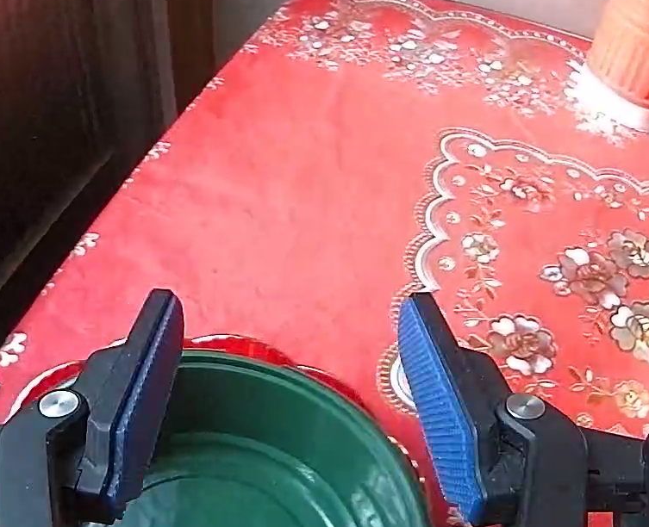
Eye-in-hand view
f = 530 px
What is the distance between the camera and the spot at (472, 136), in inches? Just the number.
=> 17.8
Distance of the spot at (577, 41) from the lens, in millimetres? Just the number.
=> 619
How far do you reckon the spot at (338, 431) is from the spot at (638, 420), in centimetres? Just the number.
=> 21.2
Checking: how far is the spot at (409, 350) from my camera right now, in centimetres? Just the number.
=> 11.4
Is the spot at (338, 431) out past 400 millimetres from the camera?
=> no
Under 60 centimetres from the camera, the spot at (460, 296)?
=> yes
